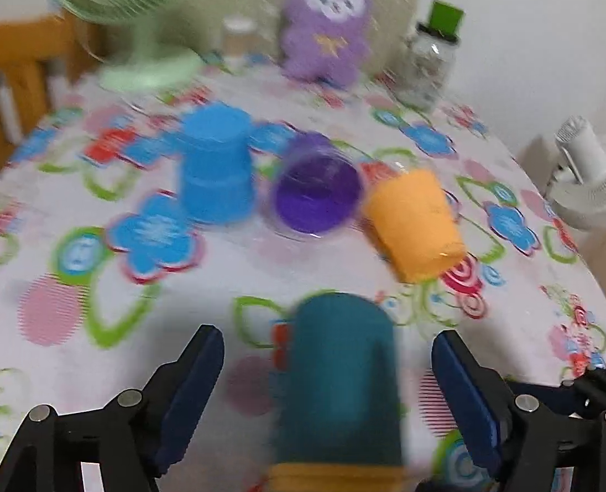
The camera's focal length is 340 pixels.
I need to know which is nearer the camera, the teal cup at pixel (338, 385) or the spot at pixel (328, 193).
the teal cup at pixel (338, 385)
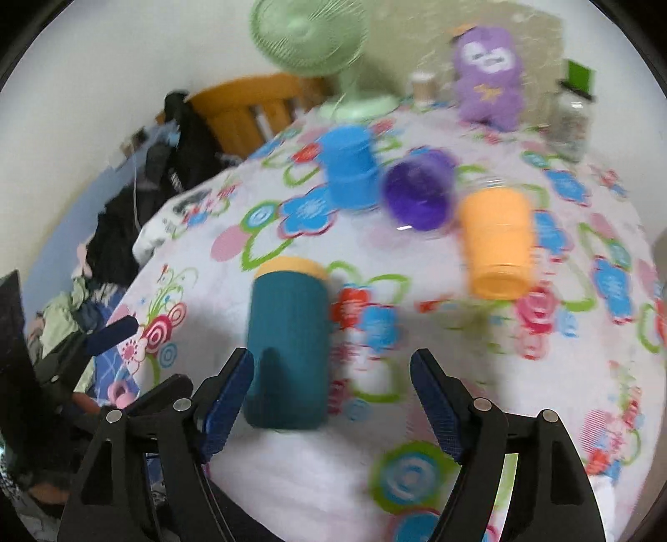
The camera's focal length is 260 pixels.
I need to know which is nearer the camera, the spot at pixel (313, 483) or the spot at pixel (253, 240).
the spot at pixel (313, 483)
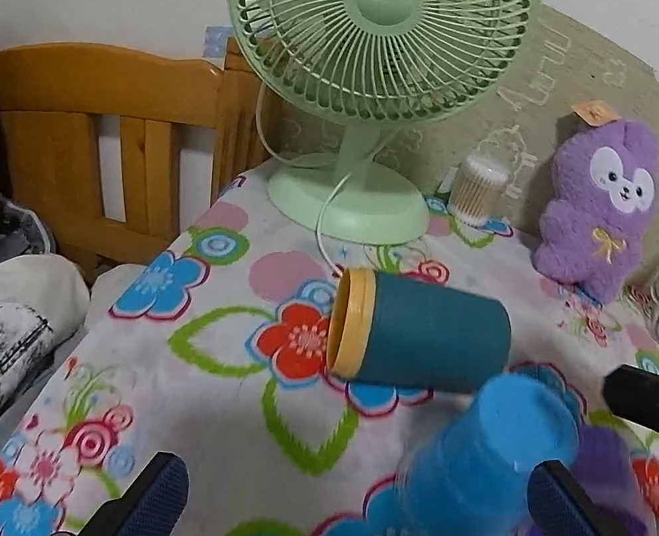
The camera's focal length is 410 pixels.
I need to know which is nearer the camera, the blue cup at pixel (483, 464) or the purple plush toy at pixel (605, 213).
the blue cup
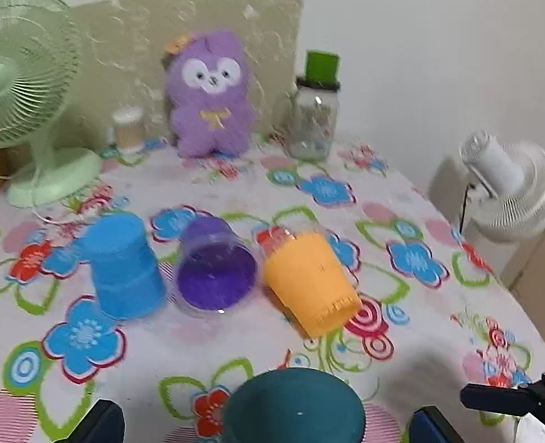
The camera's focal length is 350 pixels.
I need to know which is nearer the camera, the purple plush toy at pixel (210, 92) or the spot at pixel (47, 331).
the spot at pixel (47, 331)
